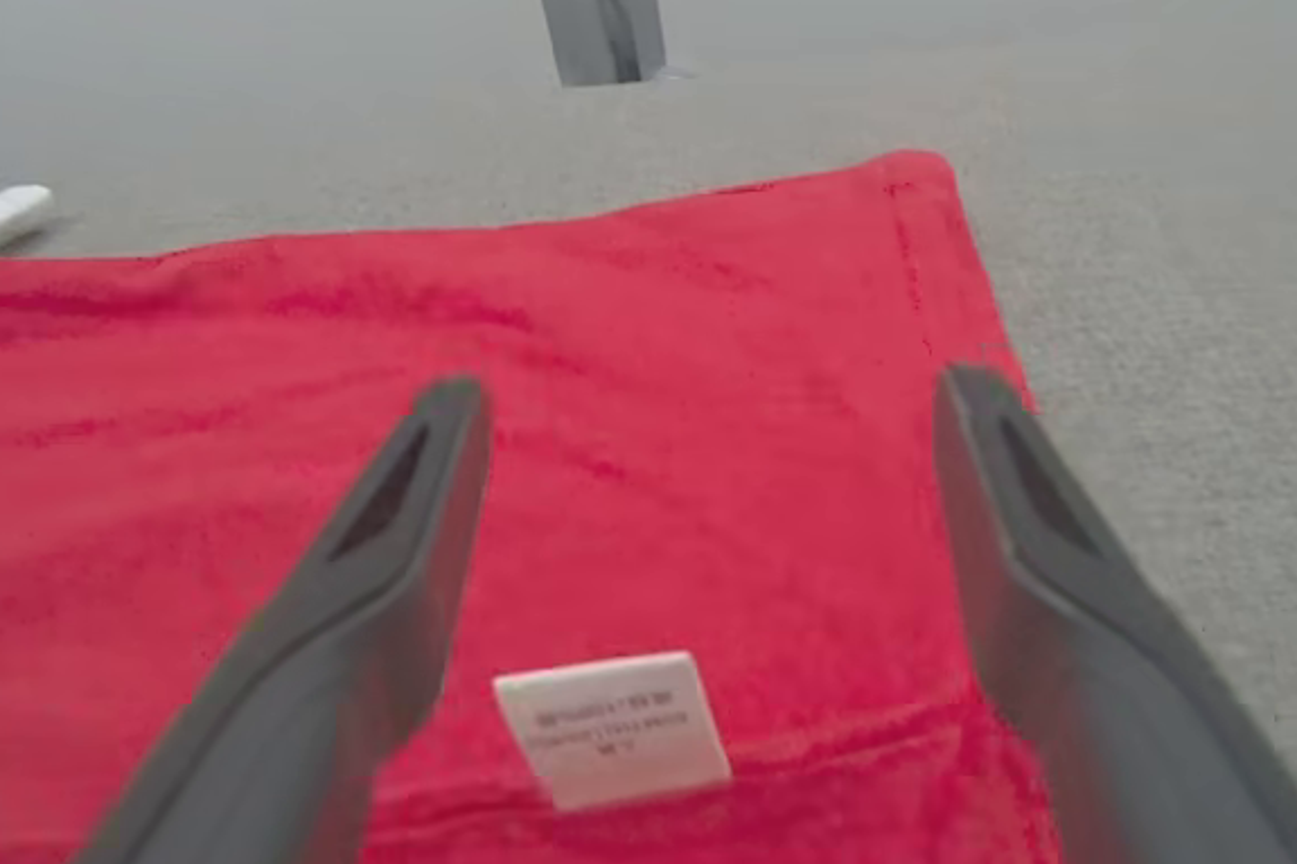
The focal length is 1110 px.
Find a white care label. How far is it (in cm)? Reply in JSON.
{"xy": [612, 720], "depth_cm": 14.9}
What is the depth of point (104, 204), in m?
0.35
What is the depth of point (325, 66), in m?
0.67
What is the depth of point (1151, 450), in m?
0.21
